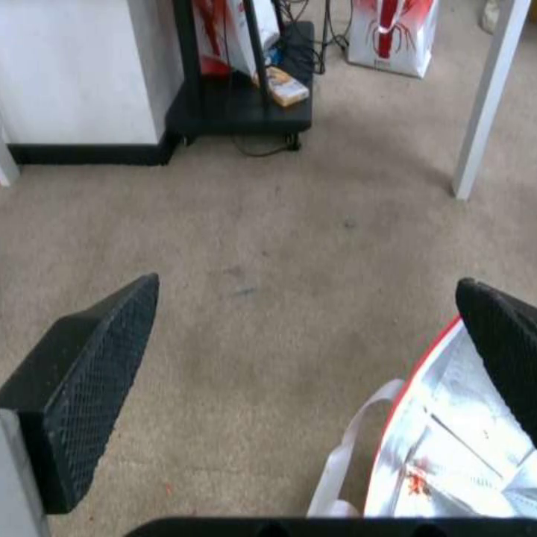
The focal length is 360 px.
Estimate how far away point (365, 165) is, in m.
0.989
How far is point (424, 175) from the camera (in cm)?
95.9
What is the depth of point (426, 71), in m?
1.343
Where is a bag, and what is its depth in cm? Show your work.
Pixel: (391, 30)
Opposite edges: (350, 29), (433, 39)
Size in pixels = √((433 − 350)² + (39 − 29)²) = 84 px
Actual size ≈ 29.5 cm
Depth = focal length × actual size / size in pixels = 360 × 29.5 / 84 = 126.4 cm
